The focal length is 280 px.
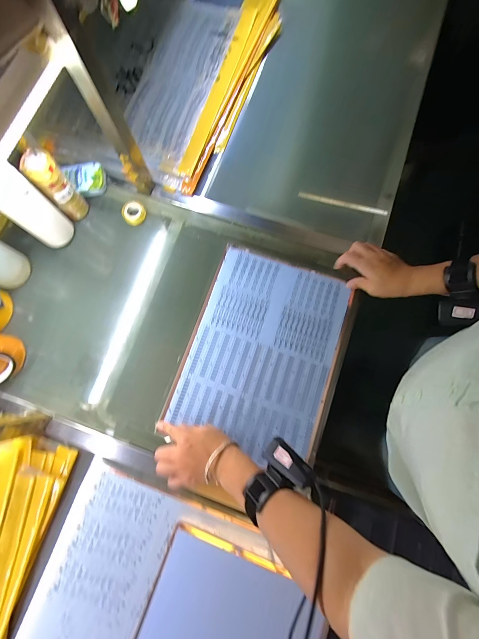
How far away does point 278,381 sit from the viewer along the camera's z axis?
0.518m

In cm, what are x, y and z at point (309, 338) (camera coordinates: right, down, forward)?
(13.1, 3.6, 53.3)

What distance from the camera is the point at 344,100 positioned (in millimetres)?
392

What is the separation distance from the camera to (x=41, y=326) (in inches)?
24.08

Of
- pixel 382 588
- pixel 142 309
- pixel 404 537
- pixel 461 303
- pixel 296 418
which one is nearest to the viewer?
pixel 382 588

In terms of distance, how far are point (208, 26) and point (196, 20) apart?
0.098 ft

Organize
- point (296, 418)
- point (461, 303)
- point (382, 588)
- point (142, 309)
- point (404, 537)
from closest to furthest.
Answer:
point (382, 588) → point (461, 303) → point (296, 418) → point (142, 309) → point (404, 537)

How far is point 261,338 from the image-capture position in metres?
0.535

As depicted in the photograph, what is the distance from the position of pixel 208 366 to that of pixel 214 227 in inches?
11.15

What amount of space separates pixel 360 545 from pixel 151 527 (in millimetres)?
330

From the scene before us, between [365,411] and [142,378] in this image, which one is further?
[365,411]

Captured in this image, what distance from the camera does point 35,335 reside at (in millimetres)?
605

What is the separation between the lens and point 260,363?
1.726 ft

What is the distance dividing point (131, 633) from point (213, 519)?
191 millimetres

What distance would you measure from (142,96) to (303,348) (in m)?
0.640

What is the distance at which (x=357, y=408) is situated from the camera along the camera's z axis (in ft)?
2.482

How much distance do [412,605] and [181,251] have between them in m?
0.565

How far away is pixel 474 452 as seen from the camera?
217 millimetres

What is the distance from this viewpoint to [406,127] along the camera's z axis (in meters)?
0.435

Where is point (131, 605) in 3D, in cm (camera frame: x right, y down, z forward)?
(-16.6, 43.9, 43.5)

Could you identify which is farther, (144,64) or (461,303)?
(144,64)

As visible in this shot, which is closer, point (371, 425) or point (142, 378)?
point (142, 378)

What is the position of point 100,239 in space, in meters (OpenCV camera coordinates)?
(-0.309, -0.177, 0.629)
